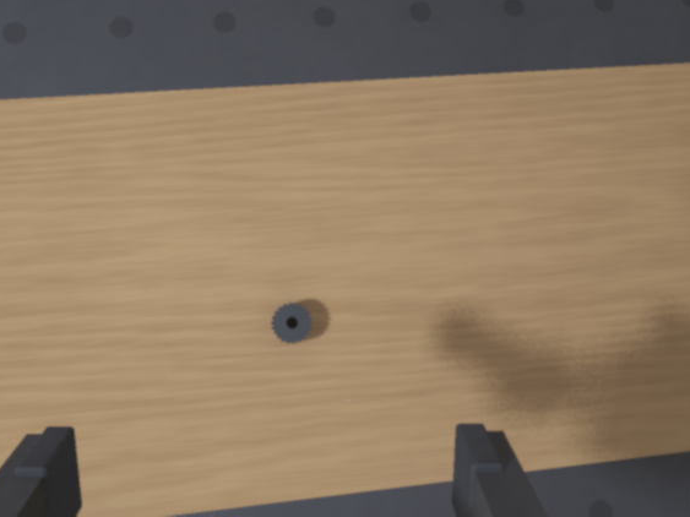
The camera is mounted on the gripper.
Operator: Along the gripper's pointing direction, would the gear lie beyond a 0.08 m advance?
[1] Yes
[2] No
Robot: 1
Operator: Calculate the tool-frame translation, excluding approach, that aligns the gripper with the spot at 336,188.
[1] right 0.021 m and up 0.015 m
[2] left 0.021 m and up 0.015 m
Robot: 1
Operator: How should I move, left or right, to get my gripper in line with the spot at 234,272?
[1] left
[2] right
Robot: 1
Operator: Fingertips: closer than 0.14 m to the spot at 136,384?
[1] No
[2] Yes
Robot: 1
